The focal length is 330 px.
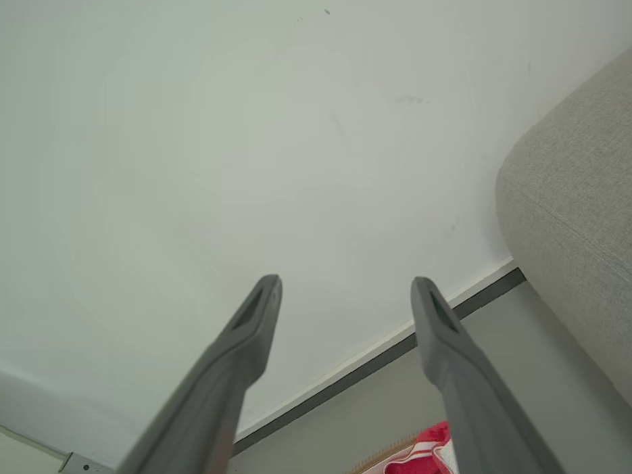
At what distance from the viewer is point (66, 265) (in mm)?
674

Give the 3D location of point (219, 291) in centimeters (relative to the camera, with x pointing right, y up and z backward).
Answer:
(-19.8, -11.3, -68.7)

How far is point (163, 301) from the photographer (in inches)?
27.74

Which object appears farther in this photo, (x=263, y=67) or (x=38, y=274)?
(x=38, y=274)

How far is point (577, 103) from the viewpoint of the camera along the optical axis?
33.2cm

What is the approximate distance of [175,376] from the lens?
2.633 feet

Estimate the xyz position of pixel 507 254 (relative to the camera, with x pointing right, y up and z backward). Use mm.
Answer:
(378, -33, -616)

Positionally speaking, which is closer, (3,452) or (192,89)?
(192,89)

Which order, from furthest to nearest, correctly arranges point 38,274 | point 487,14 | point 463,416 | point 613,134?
1. point 38,274
2. point 487,14
3. point 613,134
4. point 463,416

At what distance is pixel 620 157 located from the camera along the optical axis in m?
0.24

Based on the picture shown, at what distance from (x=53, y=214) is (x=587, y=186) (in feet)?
2.59

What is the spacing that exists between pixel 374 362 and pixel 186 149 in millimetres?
592

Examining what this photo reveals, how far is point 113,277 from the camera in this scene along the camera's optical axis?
68.3cm

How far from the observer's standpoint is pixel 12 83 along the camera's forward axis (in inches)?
20.63

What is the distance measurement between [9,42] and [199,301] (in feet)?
1.62

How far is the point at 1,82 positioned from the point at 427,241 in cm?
72.4

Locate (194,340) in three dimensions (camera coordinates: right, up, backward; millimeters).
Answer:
(-275, -234, -752)

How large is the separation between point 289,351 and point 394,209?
41.5 centimetres

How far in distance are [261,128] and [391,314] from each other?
0.45 metres

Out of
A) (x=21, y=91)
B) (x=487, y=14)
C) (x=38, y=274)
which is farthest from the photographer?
(x=38, y=274)

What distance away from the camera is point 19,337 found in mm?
770

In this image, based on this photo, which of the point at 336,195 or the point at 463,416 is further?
the point at 336,195

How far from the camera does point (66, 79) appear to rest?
520 mm
